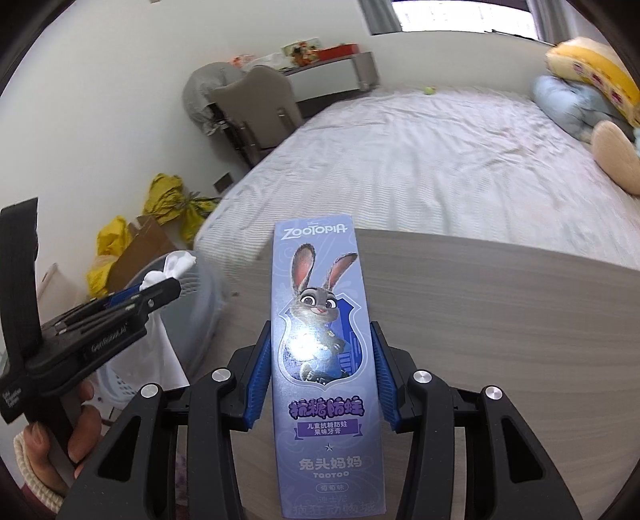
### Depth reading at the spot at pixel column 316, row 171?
61.9 centimetres.

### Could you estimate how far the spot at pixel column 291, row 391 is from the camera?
9.1 centimetres.

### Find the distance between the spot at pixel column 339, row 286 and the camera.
11.2 centimetres.

